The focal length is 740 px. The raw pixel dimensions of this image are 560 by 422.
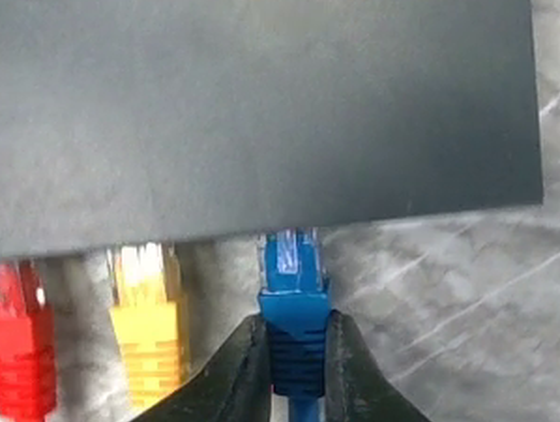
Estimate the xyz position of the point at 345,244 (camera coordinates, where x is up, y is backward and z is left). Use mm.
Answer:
(-7, -150, -13)

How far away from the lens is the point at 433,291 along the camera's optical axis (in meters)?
0.149

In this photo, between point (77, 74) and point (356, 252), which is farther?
point (356, 252)

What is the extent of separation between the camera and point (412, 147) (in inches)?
4.74

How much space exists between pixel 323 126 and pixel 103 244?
43 mm

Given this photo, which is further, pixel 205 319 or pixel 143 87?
pixel 205 319

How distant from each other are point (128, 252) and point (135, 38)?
0.134 ft

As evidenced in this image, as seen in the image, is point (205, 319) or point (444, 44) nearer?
point (444, 44)

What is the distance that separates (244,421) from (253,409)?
0.033ft

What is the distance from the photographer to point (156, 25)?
0.398ft

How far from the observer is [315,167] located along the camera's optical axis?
0.122 meters

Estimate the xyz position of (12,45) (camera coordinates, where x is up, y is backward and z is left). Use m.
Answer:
(0.027, -0.125, 0.044)

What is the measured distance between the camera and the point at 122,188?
127 mm

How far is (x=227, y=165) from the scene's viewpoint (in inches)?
4.87

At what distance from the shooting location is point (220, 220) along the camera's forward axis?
126mm

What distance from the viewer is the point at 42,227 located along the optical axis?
130 millimetres

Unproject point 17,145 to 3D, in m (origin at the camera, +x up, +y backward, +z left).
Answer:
(0.011, -0.128, 0.044)

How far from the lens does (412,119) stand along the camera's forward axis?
0.119 meters

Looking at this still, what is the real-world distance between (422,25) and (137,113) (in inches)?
1.91
